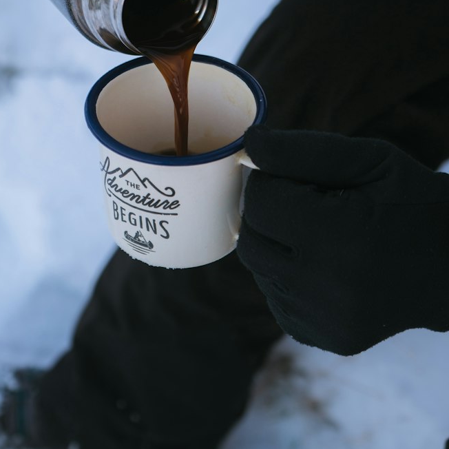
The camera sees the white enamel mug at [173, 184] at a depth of 47.1 centimetres.
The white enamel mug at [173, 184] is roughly 7.6 centimetres across.
